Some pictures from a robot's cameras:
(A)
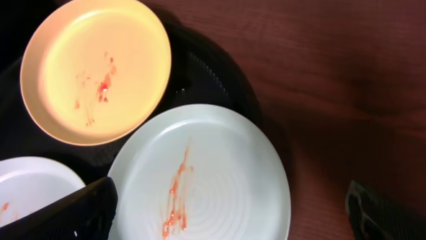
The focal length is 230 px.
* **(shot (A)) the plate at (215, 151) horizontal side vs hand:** left
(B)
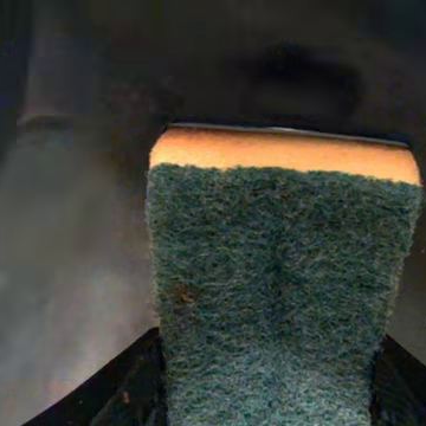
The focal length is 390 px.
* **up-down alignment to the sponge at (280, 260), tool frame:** 3.0 centimeters up
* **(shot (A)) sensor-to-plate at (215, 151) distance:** 23.9 centimeters
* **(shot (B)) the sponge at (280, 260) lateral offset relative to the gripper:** 0.4 centimeters to the right
